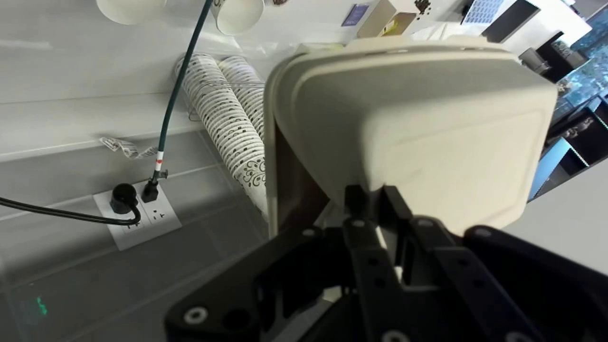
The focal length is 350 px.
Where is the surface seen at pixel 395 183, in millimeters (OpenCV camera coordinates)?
(43, 5, 169)

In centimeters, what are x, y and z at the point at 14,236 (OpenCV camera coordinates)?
(-43.6, 9.6, 52.0)

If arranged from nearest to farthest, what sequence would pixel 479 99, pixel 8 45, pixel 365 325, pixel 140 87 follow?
pixel 365 325 < pixel 479 99 < pixel 8 45 < pixel 140 87

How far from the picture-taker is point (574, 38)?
3106 mm

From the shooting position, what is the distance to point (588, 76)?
10.354ft

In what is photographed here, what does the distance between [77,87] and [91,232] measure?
0.282 meters

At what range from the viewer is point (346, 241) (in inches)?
4.47

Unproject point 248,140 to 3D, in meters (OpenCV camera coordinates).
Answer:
(-0.115, -0.063, 0.691)

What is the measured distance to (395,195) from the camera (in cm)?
15.3

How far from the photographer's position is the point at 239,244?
2.359ft

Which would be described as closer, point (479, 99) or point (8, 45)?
point (479, 99)

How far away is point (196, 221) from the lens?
27.29 inches

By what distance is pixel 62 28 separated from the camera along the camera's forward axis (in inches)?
21.26

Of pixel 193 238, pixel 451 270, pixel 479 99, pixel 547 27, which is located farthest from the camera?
pixel 547 27

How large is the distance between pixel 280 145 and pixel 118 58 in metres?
0.598

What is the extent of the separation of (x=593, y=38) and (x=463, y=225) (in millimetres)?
4112

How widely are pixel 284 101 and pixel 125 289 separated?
52.6 cm

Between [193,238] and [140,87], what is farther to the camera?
[140,87]

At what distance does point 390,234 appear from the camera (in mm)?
147

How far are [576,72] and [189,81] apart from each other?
3.711 m

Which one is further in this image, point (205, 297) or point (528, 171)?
point (528, 171)

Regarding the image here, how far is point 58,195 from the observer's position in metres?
0.580

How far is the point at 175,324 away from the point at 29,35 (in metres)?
0.635
